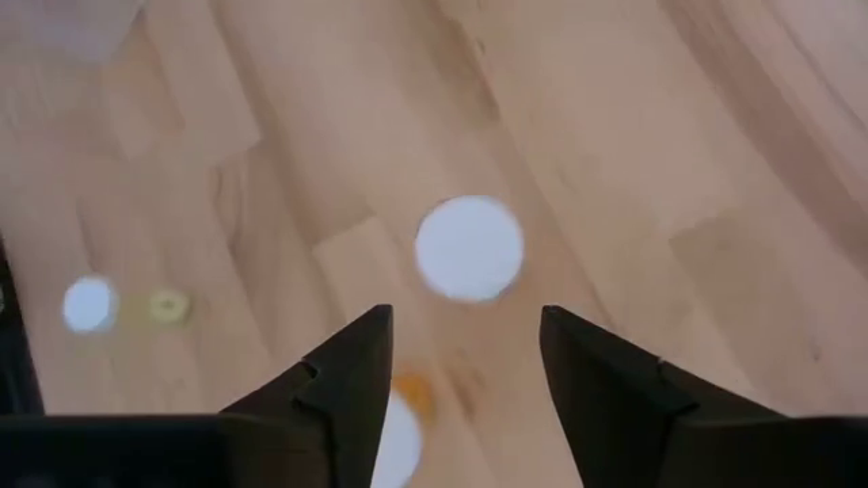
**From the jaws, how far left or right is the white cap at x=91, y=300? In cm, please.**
left by 22.4

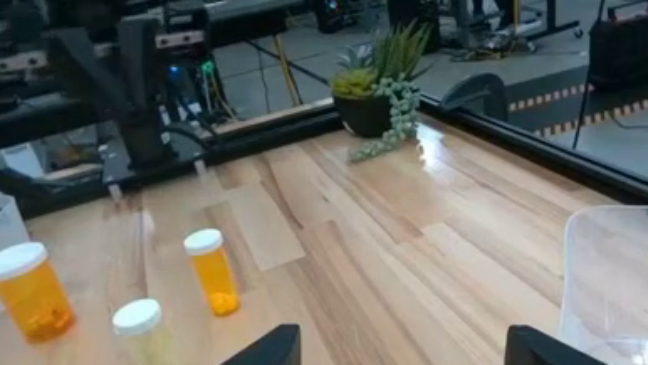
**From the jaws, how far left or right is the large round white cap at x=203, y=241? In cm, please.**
left by 11.9

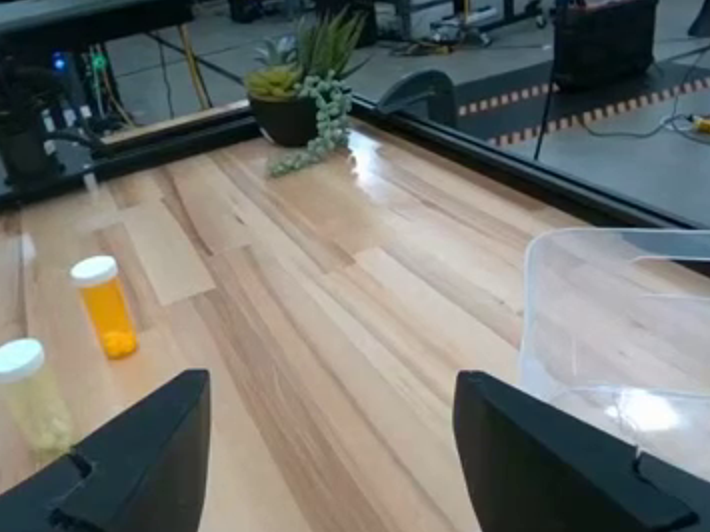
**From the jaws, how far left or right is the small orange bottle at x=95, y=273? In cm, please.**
left by 11.8

